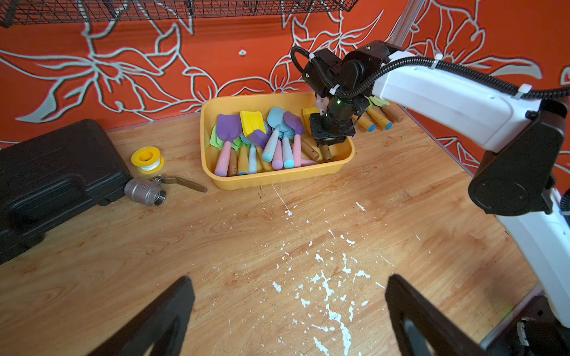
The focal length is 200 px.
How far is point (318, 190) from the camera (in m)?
0.495
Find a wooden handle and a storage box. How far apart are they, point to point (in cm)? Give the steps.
Wooden handle: pixel (307, 150), depth ~ 52.3 cm
Storage box: pixel (294, 101), depth ~ 57.2 cm
Difference across the image ~ 13.9 cm
Depth difference = 57.2 - 52.3 = 4.9 cm
Distance = sqrt(difference across the image**2 + depth difference**2) = sqrt(13.9**2 + 4.9**2) = 14.7 cm
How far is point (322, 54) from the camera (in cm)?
39.2
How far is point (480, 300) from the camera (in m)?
0.397
